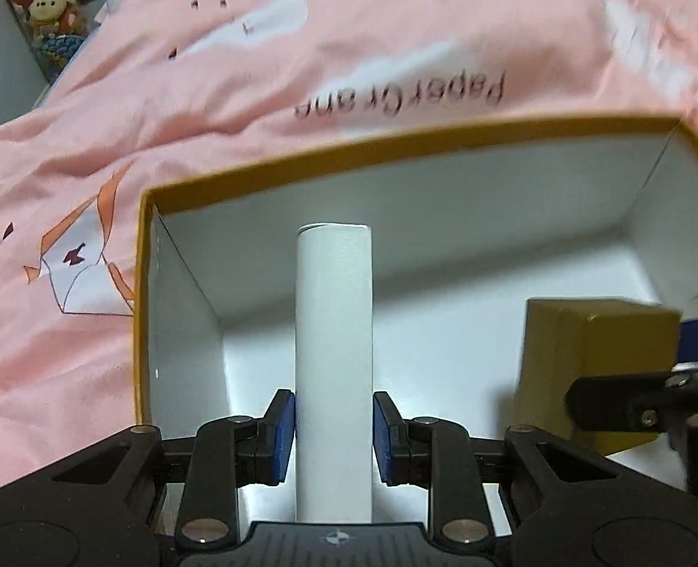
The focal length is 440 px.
What distance is the white slim carton at 334,363 from the camera at?
Answer: around 14.5 cm
Depth comparison between the spot at 448,306 and the spot at 597,132: which is farther?
Answer: the spot at 448,306
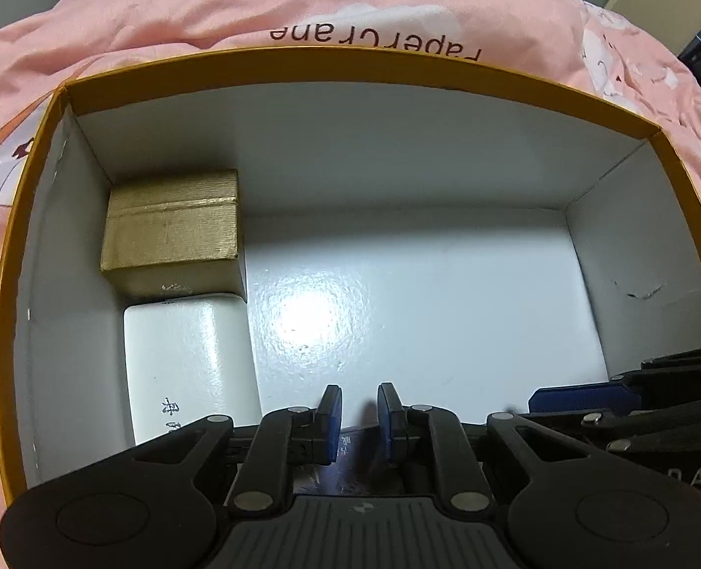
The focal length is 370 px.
What distance is the pink quilt at 212,20 from the camera at?
Answer: around 22.2 cm
Depth comparison between the box floor at 436,297 and the gold box at 173,233: which is farther?
Answer: the box floor
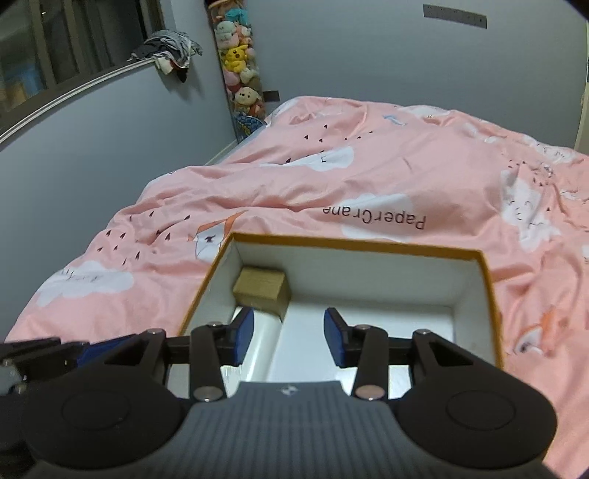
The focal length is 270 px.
What distance is the small brown carton at 262,285 from the camera at?
Answer: around 33.7 cm
Depth comparison between the spot at 344,152 and the bed at 257,192: which is farther?
Answer: the spot at 344,152
